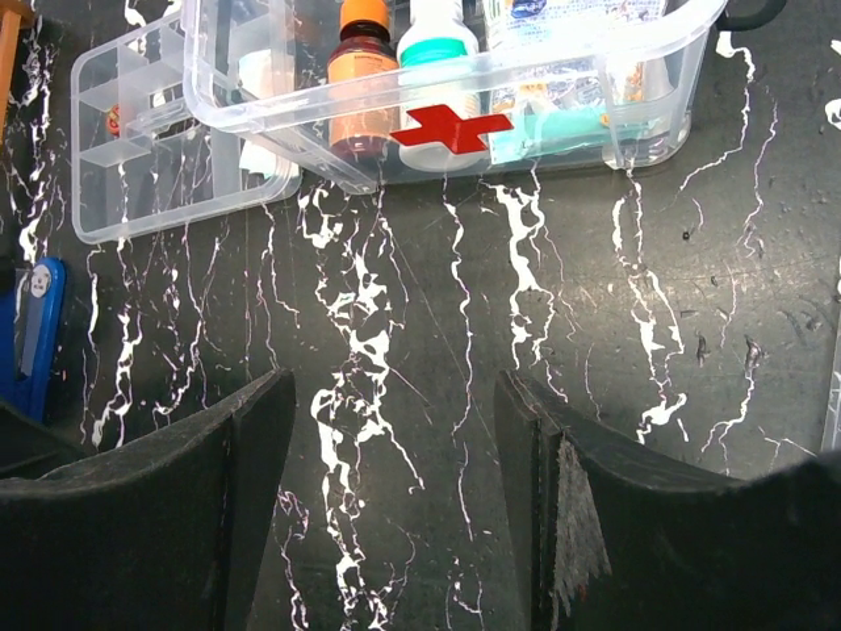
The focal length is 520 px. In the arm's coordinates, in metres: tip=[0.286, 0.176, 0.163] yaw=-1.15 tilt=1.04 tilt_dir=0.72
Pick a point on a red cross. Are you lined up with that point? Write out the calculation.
Red cross: pixel (442, 125)
Spot straight below the gripper: (518, 373)
Gap right in the image ≈ -0.015 m
Gap up in the image ≈ 0.113 m
Image right, in the arm's axes = (cos(yaw), sin(yaw)) = (cos(-1.15), sin(-1.15)) = (0.408, -0.913)
Image up, in the arm's axes = (-sin(yaw), cos(yaw)) = (0.913, 0.408)
Move = gap right × image right + gap up × image up = -0.015 × (0.408, -0.913) + 0.113 × (0.913, 0.408) = (0.097, 0.060) m
Goal = tip + move = (0.286, 0.176) + (0.097, 0.060) = (0.383, 0.236) m
Length of the move = √(0.097² + 0.060²) = 0.114 m
Lined up (within 0.02 m)? 0.114 ≥ 0.02, so no
